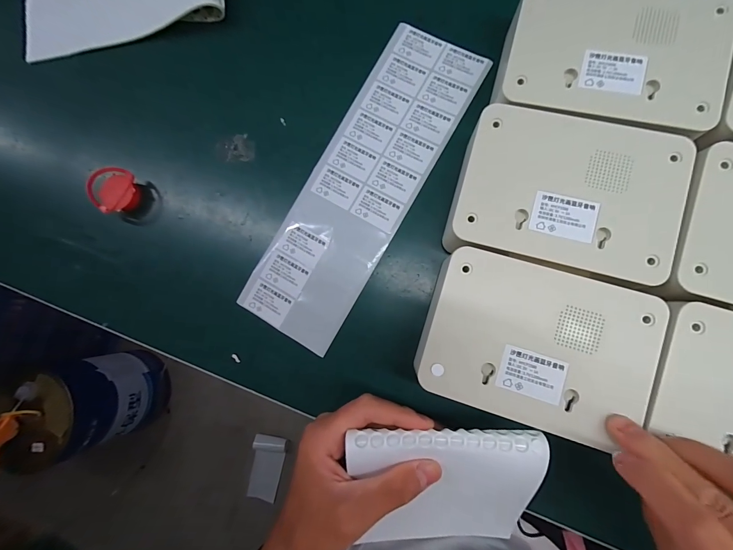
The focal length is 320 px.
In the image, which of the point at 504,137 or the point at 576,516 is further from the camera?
the point at 576,516

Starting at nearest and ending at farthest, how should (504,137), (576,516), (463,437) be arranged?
(463,437) → (504,137) → (576,516)

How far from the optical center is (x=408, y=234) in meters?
0.286

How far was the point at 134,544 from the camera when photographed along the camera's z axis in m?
0.911

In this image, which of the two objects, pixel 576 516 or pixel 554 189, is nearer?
pixel 554 189

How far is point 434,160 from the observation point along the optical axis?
28.7 centimetres

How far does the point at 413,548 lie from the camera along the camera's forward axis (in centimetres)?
37.7

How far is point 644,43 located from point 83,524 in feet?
4.573

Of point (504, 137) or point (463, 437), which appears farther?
point (504, 137)

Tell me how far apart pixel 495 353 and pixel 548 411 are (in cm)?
4.8

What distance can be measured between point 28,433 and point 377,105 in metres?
1.011

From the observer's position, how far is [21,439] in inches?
28.01

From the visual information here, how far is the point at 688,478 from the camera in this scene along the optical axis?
0.163 metres

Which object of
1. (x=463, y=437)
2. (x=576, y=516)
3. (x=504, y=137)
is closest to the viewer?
(x=463, y=437)

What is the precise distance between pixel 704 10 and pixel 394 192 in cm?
24.0

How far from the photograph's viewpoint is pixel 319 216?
0.294 meters

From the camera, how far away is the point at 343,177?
11.62 inches

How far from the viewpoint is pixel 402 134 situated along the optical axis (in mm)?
293

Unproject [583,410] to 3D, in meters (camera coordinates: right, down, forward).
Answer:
(0.138, 0.086, 0.205)

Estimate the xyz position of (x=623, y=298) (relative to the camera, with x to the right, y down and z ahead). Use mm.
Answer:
(166, 15, 209)

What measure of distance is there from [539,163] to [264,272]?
0.236m

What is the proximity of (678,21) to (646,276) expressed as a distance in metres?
0.178

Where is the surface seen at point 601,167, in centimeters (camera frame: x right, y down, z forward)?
(15.9, -7.3, 21.8)
